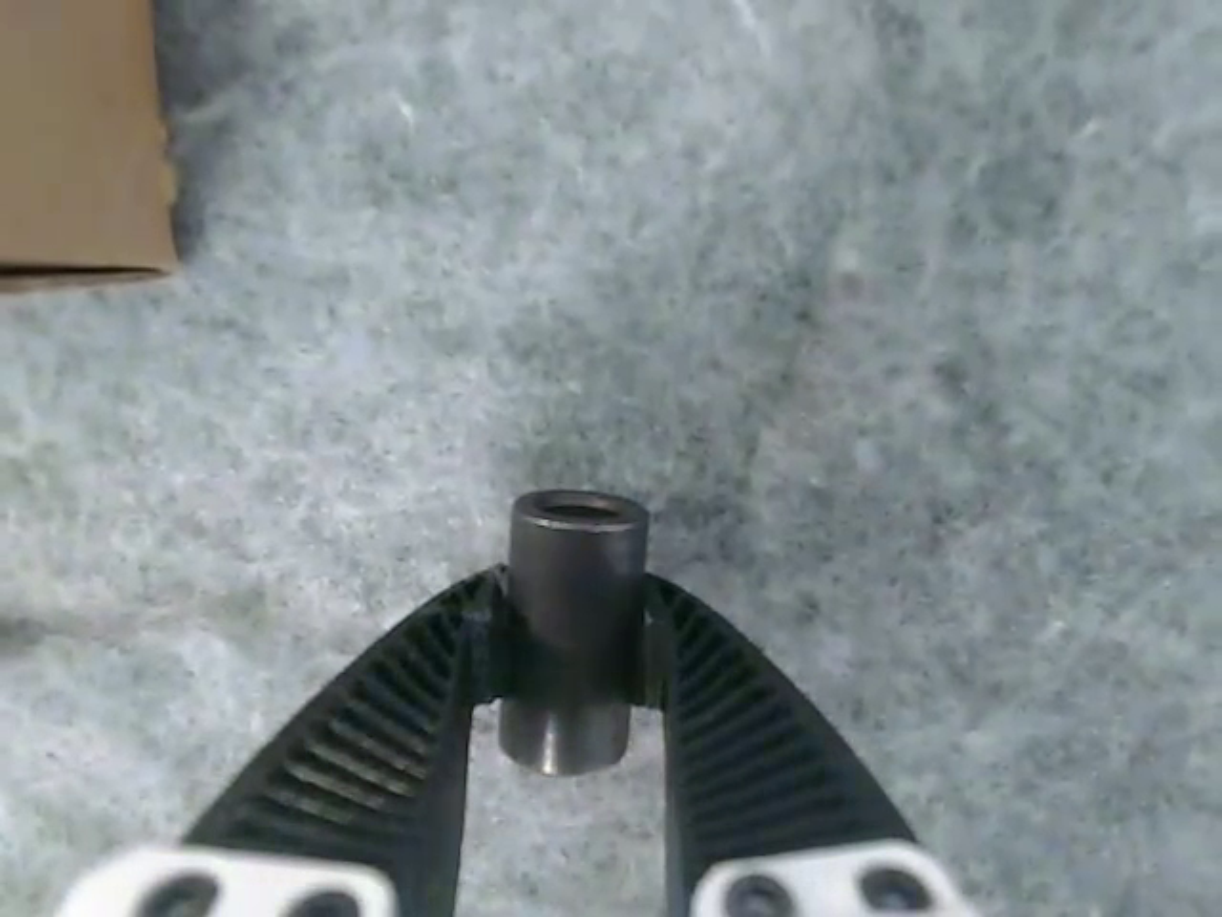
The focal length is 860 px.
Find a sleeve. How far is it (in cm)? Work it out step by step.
Position in the image: (577, 575)
Endpoints: (570, 775), (578, 492)
Size in the image = √((578 - 570)² + (775 - 492)²) = 283 px
Physical size ≈ 3.8 cm
Depth = focal length · physical size / size in the image = 860 · 3.8 / 283 = 11.5 cm
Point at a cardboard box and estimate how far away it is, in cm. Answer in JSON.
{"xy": [77, 134], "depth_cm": 10.7}
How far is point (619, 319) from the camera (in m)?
0.126
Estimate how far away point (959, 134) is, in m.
0.118
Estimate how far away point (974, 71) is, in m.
0.116
